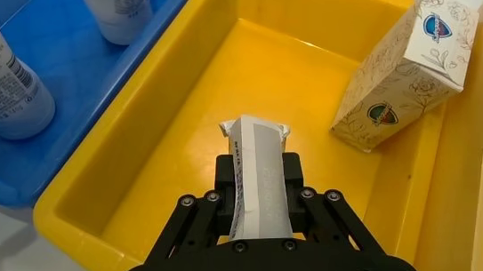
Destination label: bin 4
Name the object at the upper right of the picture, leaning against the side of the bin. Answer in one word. Box
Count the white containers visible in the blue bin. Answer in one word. Two
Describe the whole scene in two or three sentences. A black gripper holds a pale, box-like package over a yellow plastic bin. A patterned box with a blue logo and a green logo leans in the bin's right side. To the left is a blue bin with white containers in it.
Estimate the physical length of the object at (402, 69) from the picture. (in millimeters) Best guess, 111 millimetres.
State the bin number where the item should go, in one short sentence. The item should go in bin 4.
